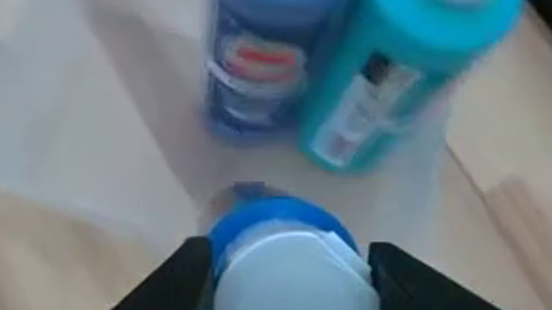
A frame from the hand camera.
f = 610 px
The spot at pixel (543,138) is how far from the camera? 0.336 meters
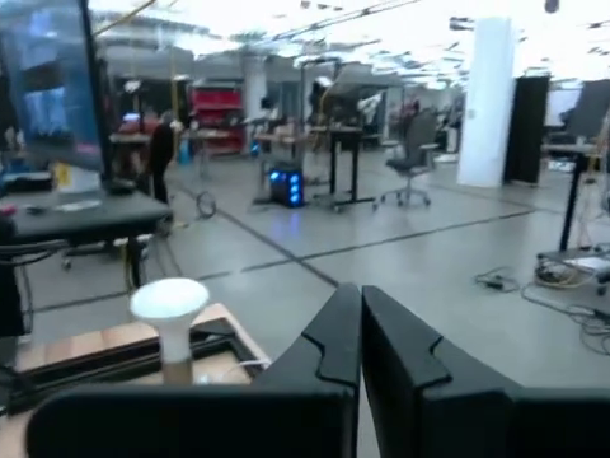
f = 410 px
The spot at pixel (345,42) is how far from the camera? 5.750 meters
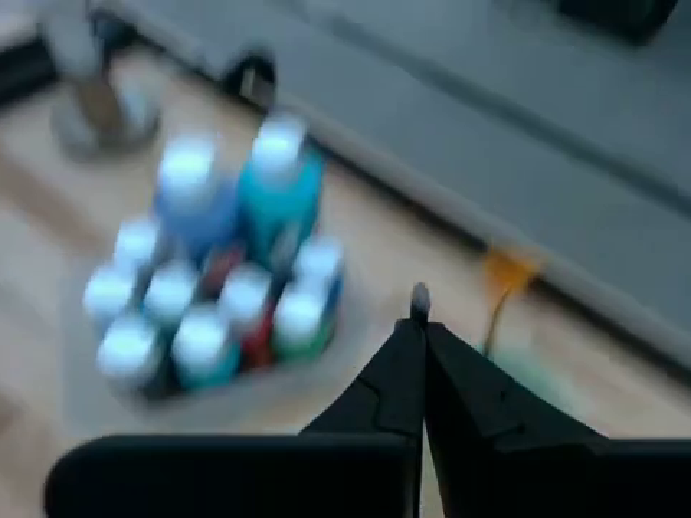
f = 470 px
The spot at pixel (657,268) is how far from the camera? 1.521 meters
